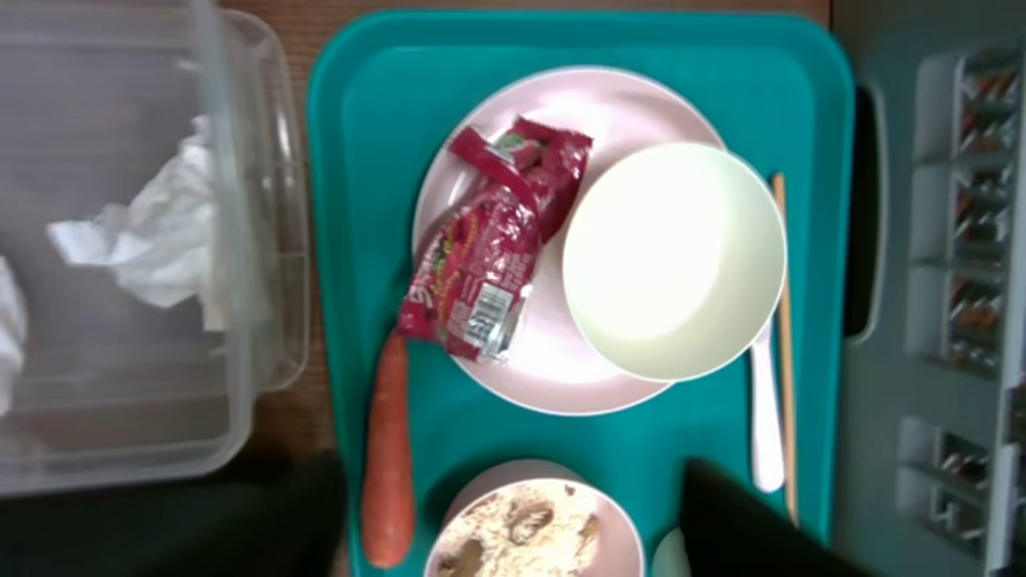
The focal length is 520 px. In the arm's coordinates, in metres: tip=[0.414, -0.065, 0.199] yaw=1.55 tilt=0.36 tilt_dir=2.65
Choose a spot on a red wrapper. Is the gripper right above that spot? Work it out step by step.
Red wrapper: at (460, 306)
Going straight down, the gripper lands at: (456, 310)
Offset right in the image ≈ 0.003 m
Offset up in the image ≈ 0.001 m
Image right, in the arm's axes = (cos(yaw), sin(yaw)) = (cos(1.55), sin(1.55)) = (0.021, 1.000)
Image up, in the arm's axes = (-sin(yaw), cos(yaw)) = (-1.000, 0.021)
Move = offset right × image right + offset up × image up = 0.003 × (0.021, 1.000) + 0.001 × (-1.000, 0.021) = (-0.001, 0.003) m
Goal = tip + move = (0.414, -0.065) + (-0.001, 0.003) = (0.413, -0.062) m
Length of the move = √((-0.001)² + 0.003²) = 0.003 m
Lined up (within 0.02 m)? 0.003 < 0.02, so yes
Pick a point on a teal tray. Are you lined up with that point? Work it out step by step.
Teal tray: at (411, 64)
Going straight down, the gripper lands at: (456, 310)
Offset right in the image ≈ -0.021 m
Offset up in the image ≈ 0.125 m
Image right, in the arm's axes = (cos(yaw), sin(yaw)) = (cos(1.55), sin(1.55)) = (0.021, 1.000)
Image up, in the arm's axes = (-sin(yaw), cos(yaw)) = (-1.000, 0.021)
Move = offset right × image right + offset up × image up = -0.021 × (0.021, 1.000) + 0.125 × (-1.000, 0.021) = (-0.125, -0.018) m
Goal = tip + move = (0.414, -0.065) + (-0.125, -0.018) = (0.289, -0.083) m
Length of the move = √((-0.125)² + (-0.018)²) = 0.126 m
Lined up (within 0.02 m)? 0.126 ≥ 0.02, so no
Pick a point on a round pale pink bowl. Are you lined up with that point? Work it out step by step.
Round pale pink bowl: at (492, 480)
Going straight down, the gripper lands at: (456, 310)
Offset right in the image ≈ 0.021 m
Offset up in the image ≈ -0.097 m
Image right, in the arm's axes = (cos(yaw), sin(yaw)) = (cos(1.55), sin(1.55)) = (0.021, 1.000)
Image up, in the arm's axes = (-sin(yaw), cos(yaw)) = (-1.000, 0.021)
Move = offset right × image right + offset up × image up = 0.021 × (0.021, 1.000) + (-0.097) × (-1.000, 0.021) = (0.097, 0.019) m
Goal = tip + move = (0.414, -0.065) + (0.097, 0.019) = (0.511, -0.046) m
Length of the move = √(0.097² + 0.019²) = 0.099 m
Lined up (within 0.02 m)? 0.099 ≥ 0.02, so no
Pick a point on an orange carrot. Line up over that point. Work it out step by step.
Orange carrot: at (390, 502)
Going straight down, the gripper lands at: (456, 310)
Offset right in the image ≈ -0.035 m
Offset up in the image ≈ -0.105 m
Image right, in the arm's axes = (cos(yaw), sin(yaw)) = (cos(1.55), sin(1.55)) = (0.021, 1.000)
Image up, in the arm's axes = (-sin(yaw), cos(yaw)) = (-1.000, 0.021)
Move = offset right × image right + offset up × image up = -0.035 × (0.021, 1.000) + (-0.105) × (-1.000, 0.021) = (0.104, -0.037) m
Goal = tip + move = (0.414, -0.065) + (0.104, -0.037) = (0.518, -0.102) m
Length of the move = √(0.104² + (-0.037)²) = 0.110 m
Lined up already (within 0.02 m)? 0.110 ≥ 0.02, so no
